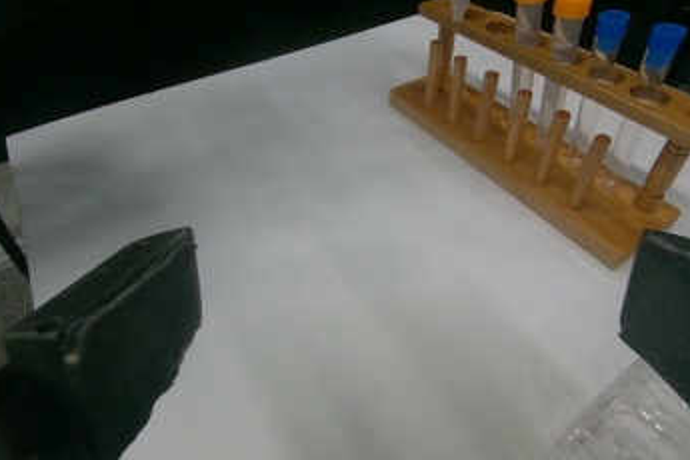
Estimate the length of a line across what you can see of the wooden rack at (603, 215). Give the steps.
Physical size ≈ 10.7 cm
Opposite edges: (521, 200), (586, 52)
Size in pixels = √((586 − 521)² + (200 − 52)²) = 162 px
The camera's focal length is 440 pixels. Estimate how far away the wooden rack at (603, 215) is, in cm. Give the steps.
Depth = focal length × physical size / size in pixels = 440 × 10.7 / 162 = 29.1 cm
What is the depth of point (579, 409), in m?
0.216
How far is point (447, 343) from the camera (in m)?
0.242
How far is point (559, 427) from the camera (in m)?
0.210
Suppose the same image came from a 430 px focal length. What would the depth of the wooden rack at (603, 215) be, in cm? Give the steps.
Depth = focal length × physical size / size in pixels = 430 × 10.7 / 162 = 28.4 cm
